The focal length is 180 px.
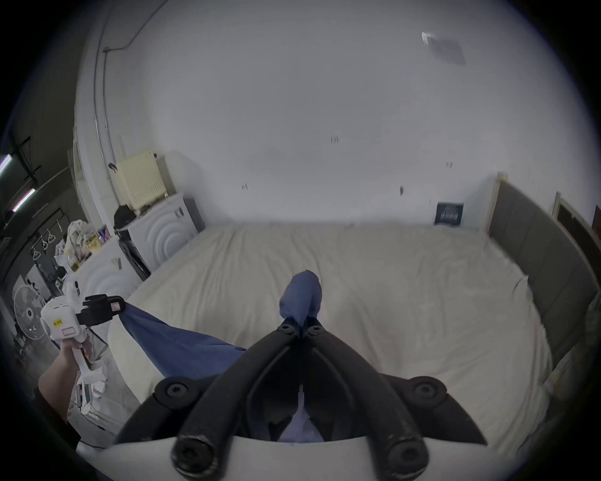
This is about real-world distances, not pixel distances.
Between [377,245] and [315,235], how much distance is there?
12.83 inches

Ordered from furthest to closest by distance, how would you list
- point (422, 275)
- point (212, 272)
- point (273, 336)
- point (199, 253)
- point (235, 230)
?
point (235, 230), point (199, 253), point (212, 272), point (422, 275), point (273, 336)

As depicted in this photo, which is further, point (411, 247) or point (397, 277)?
point (411, 247)

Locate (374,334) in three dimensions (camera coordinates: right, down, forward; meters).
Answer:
(0.207, 0.264, 0.426)

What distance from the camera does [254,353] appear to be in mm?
71

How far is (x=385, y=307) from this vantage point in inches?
19.35

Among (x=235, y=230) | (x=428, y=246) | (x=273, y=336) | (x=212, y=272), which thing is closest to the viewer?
(x=273, y=336)

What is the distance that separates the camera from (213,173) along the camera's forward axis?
1177mm

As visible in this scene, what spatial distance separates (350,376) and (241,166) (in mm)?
1225

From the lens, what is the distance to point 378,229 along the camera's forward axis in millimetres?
876

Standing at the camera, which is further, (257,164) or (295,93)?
(257,164)

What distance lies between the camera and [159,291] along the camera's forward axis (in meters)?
0.73

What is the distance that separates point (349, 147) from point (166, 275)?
1252 millimetres

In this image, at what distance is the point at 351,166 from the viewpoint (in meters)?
0.86

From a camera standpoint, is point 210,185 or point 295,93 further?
point 210,185

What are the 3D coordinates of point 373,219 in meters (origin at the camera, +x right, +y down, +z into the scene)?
(0.430, -0.121, 0.980)

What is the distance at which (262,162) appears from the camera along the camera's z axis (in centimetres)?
101.0

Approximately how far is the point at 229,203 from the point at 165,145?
919mm

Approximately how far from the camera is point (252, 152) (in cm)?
99.2

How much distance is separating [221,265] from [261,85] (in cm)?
101.4

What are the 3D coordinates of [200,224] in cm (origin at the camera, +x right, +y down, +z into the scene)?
(-95.2, -15.5, 151.4)

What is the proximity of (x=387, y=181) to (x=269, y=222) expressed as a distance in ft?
2.55

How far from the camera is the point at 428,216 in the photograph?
0.84 meters
